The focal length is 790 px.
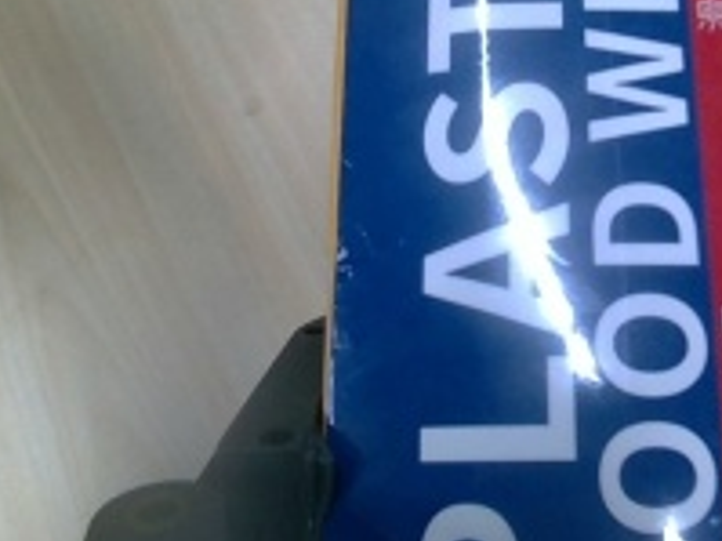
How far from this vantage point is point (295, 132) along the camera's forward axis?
0.245m

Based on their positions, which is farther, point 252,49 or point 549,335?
point 252,49

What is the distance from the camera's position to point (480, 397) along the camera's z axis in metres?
0.064

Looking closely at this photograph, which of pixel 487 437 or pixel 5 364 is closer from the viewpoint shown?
pixel 487 437

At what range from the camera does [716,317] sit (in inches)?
2.40

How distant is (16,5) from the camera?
0.288m

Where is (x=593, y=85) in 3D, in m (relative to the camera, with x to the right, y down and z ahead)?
(0.021, -0.016, 0.068)

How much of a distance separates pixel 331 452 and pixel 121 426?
0.592ft

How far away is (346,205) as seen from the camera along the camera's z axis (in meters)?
0.070

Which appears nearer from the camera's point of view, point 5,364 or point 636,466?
point 636,466

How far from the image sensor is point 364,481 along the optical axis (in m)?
0.064

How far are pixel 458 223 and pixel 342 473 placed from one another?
0.023 m

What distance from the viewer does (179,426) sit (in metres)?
0.227

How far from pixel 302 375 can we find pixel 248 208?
0.551 feet

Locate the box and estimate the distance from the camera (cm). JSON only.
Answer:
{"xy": [596, 339], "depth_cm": 6.3}

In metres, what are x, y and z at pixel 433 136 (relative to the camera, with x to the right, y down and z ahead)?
(0.007, -0.012, 0.070)

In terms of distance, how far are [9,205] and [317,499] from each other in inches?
8.98

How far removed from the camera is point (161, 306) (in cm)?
24.0
